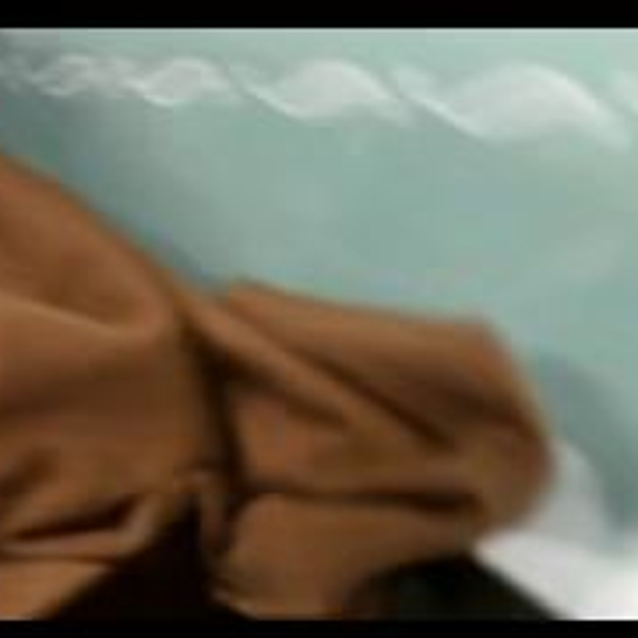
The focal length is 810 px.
(1) How far from the camera would you say point (512, 315) is? Answer in m. Format: JSON
Solution: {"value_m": 0.139}
(2) Estimate depth: point (555, 311). Answer in m. Format: JSON
Solution: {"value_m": 0.135}
(3) How far does point (615, 371) lie from the point of view of this shot? Answer in m. Format: JSON
Solution: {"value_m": 0.132}
